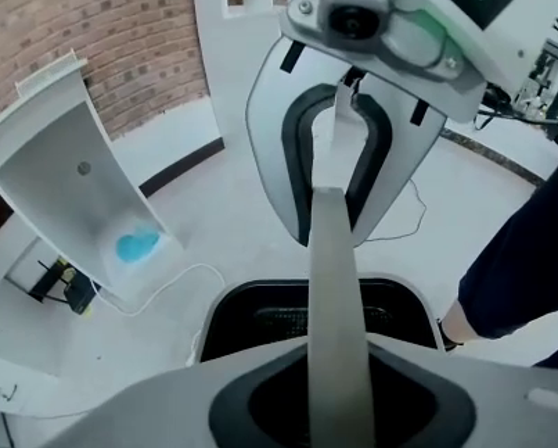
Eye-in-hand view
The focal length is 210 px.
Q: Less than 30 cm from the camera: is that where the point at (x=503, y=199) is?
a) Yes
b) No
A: b
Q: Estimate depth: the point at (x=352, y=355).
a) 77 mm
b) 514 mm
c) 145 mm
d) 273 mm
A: a
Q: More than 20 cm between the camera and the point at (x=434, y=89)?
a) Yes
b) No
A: b
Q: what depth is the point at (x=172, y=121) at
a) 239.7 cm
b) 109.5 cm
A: b
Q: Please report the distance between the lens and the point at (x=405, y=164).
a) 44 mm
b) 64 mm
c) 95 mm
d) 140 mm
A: c
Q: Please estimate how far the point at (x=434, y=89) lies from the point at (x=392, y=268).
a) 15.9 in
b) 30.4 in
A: b
